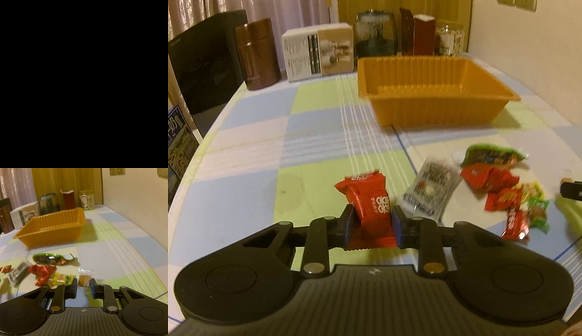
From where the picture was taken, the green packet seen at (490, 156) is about 0.233m away.
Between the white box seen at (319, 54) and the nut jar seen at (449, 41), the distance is 0.401m.
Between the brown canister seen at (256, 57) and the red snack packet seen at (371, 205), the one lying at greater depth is the brown canister.
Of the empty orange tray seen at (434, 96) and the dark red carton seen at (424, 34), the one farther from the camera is the dark red carton.
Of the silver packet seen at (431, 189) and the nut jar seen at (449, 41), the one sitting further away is the nut jar.
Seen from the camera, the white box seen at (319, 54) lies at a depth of 0.449m.
